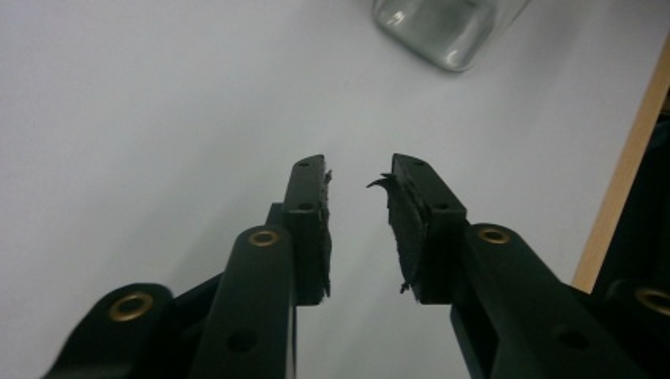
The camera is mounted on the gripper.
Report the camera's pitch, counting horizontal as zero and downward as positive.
~72°
